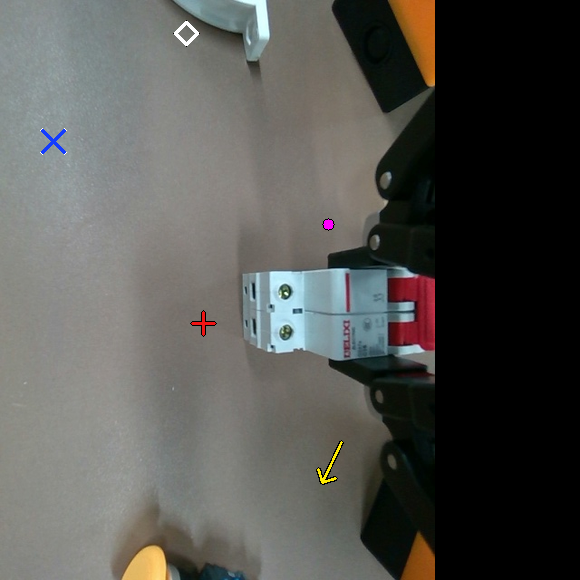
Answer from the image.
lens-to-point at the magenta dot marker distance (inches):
8
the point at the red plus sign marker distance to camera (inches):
7
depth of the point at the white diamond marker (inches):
7
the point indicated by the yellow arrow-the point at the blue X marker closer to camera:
point at the blue X marker
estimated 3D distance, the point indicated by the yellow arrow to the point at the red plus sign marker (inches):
5
